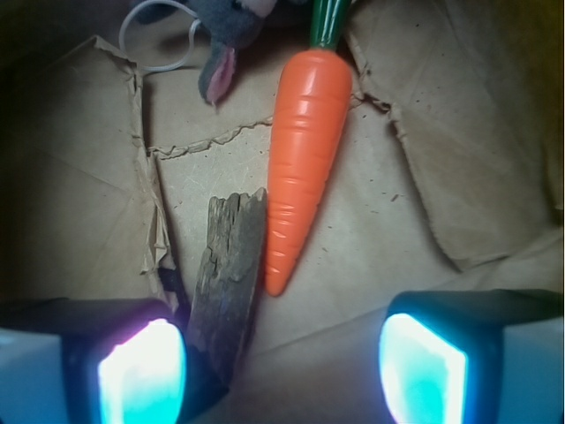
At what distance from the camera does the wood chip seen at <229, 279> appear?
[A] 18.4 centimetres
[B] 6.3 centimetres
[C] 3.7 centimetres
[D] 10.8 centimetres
[D]
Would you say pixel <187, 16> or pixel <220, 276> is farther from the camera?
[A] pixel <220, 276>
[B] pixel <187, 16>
[B]
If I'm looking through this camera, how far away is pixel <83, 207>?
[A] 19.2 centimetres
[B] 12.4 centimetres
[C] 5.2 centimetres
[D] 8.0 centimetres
[B]
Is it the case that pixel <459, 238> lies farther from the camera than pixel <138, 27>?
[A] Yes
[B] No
[B]
